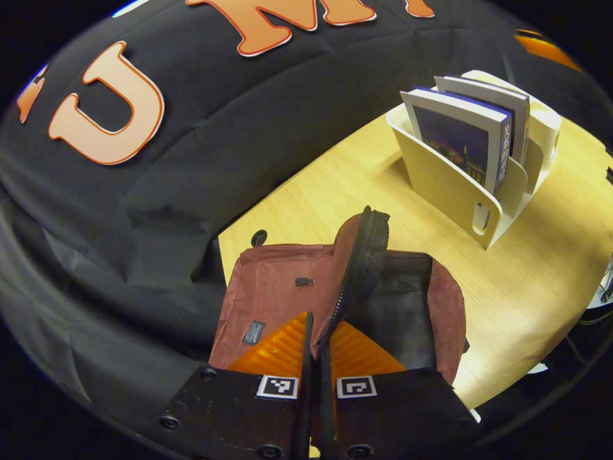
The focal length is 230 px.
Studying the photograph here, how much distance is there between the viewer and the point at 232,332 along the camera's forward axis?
35.2 centimetres

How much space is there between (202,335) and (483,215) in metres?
0.770

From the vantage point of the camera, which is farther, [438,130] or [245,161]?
[245,161]

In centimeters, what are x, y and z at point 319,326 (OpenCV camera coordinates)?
(0.7, 6.3, 11.7)

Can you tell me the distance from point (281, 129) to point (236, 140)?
4.70 inches

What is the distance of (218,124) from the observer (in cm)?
42.8

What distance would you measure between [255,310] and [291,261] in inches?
4.77

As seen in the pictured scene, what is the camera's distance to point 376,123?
0.625 meters

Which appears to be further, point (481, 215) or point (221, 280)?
point (221, 280)

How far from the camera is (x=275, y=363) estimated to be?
0.272 ft

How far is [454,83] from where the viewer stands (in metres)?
0.223

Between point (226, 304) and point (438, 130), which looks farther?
point (226, 304)

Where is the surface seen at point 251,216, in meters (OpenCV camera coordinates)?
(-0.174, -0.050, 0.687)

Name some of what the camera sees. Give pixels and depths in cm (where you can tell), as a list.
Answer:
- table (534, 278)
- bookshelf (458, 181): 25.9 cm
- schoolbag (284, 292): 36.0 cm

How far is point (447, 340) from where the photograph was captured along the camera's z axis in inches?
8.86

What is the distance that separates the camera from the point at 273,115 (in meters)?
0.466

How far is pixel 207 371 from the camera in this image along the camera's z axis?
0.213 ft

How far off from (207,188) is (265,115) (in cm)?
27.3
